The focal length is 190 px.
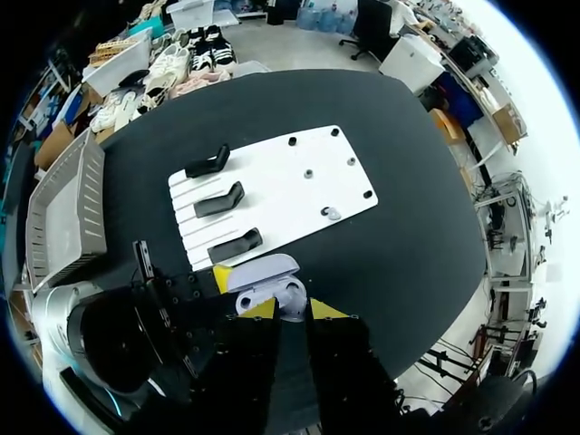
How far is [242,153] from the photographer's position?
264 mm

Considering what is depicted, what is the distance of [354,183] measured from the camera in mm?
289

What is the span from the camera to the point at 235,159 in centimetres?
26.0

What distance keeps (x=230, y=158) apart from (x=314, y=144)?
134mm

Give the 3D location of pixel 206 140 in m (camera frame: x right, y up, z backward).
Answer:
(-0.144, 0.142, -0.267)

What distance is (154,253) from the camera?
0.743ft

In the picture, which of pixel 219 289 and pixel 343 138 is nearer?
pixel 219 289

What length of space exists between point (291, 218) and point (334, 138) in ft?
0.534

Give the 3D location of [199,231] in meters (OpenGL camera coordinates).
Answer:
(-0.128, -0.005, -0.238)

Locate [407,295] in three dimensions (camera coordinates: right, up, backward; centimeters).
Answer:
(20.6, -12.4, -28.7)

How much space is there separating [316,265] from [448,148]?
523 mm

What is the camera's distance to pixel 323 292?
0.262 metres

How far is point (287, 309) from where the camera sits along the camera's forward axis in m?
0.111

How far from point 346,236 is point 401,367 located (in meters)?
0.307

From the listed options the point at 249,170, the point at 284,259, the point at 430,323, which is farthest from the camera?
the point at 430,323

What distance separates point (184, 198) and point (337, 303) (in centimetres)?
27.0

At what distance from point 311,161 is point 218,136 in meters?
0.158

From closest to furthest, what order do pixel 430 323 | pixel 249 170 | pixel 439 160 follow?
pixel 249 170
pixel 430 323
pixel 439 160

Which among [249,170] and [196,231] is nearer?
[196,231]

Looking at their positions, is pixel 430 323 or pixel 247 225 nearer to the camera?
pixel 247 225

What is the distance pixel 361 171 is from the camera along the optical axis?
29.6 centimetres

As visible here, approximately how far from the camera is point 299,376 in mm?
234

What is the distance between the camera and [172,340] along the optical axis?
11.2 cm
